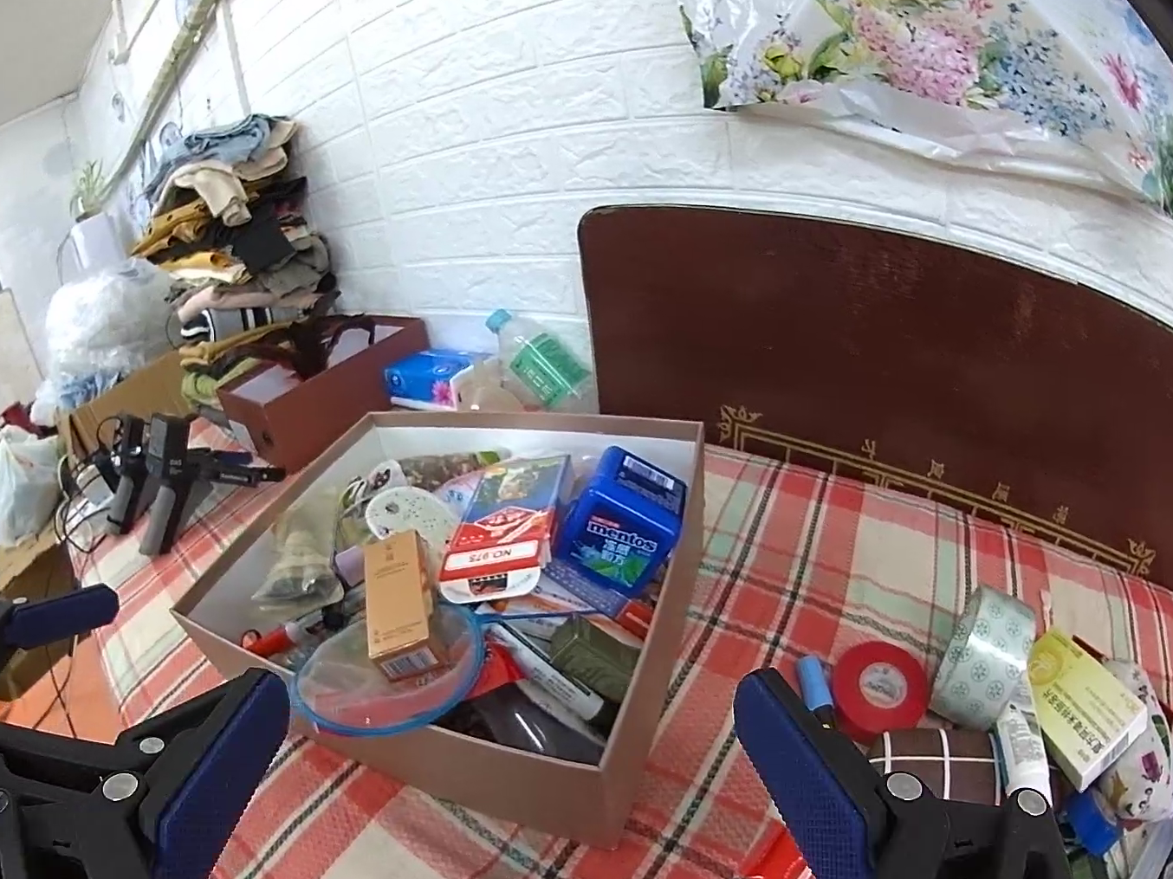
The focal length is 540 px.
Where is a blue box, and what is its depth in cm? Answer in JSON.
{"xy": [620, 528], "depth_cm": 26.2}
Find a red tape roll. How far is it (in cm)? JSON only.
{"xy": [880, 688], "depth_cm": 26.8}
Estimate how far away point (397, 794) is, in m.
0.299
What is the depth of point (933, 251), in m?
0.289
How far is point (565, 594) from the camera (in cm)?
30.3
